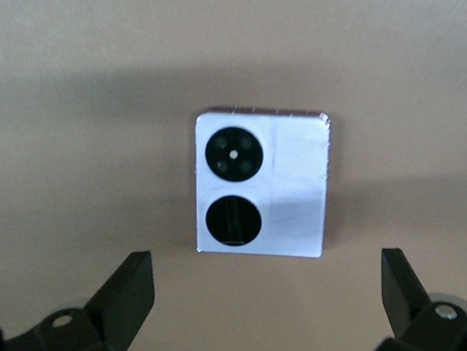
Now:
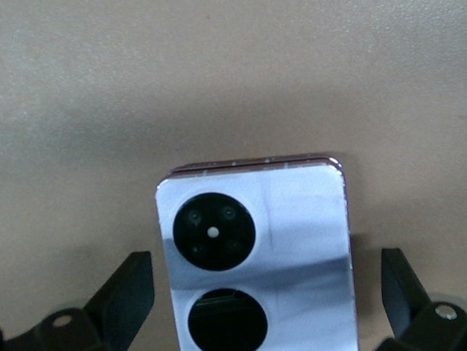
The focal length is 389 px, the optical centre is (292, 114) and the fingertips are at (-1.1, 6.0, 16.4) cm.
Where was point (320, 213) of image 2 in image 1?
[309, 151]
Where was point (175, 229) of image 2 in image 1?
[207, 148]
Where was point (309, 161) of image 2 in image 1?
[307, 115]
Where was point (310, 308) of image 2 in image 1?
[292, 217]
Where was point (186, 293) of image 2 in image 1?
[208, 194]
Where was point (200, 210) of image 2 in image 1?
[227, 137]
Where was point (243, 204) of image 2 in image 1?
[257, 138]
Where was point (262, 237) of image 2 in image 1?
[267, 163]
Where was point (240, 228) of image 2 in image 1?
[252, 154]
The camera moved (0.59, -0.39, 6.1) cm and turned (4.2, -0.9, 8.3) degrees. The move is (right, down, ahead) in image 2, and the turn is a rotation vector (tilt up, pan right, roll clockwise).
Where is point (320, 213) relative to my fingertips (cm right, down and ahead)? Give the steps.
Same point in image 1: (309, 151)
Lens distortion: small
Without the rotation = (309, 151) rotated by (-4.2, 0.9, -8.3) degrees = (323, 177)
Parallax in y = 177 − 213 = -36 px
Pixels from centre = 177 − 114 = 63 px
Depth = (focal length × move down − pixels from centre × move ahead) ÷ parallax = (389 × (-0.39) − 63 × 6.1) ÷ (-36) = (-151.71 − 384.3) ÷ (-36) = -536.01 ÷ (-36) = 14.9 cm
Right of the camera = (x − centre x) × depth ÷ focal length = (320 − 292) × 14.9 ÷ 389 = 1.1 cm
Down from the camera = (y − centre y) × depth ÷ focal length = (213 − 114) × 14.9 ÷ 389 = 3.8 cm
From the fingertips = (right, down, depth) − fingertips = (1.1, 3.8, 14.9) − (-1.1, 6.0, 16.4) = (2.2, -2.2, -1.5) cm
Between the fingers? no
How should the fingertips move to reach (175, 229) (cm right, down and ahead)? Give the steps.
Same point in image 1: (207, 148)
Lens distortion: small
Without the rotation = (207, 148) rotated by (-4.2, 0.9, -8.3) degrees = (220, 188)
Parallax in x = 220 − 175 = 45 px
Pixels from centre = 220 − 292 = -72 px
Depth = (focal length × move right − pixels from centre × move ahead) ÷ parallax = (389 × 0.59 − (-72) × 6.1) ÷ 45 = (229.51 − (-439.2)) ÷ 45 = 668.71 ÷ 45 = 14.9 cm
Right of the camera = (x − centre x) × depth ÷ focal length = (175 − 292) × 14.9 ÷ 389 = -4.5 cm
Down from the camera = (y − centre y) × depth ÷ focal length = (229 − 114) × 14.9 ÷ 389 = 4.4 cm
From the fingertips = (right, down, depth) − fingertips = (-4.5, 4.4, 14.9) − (-1.1, 6.0, 16.4) = (-3.4, -1.6, -1.5) cm
Between the fingers? maybe
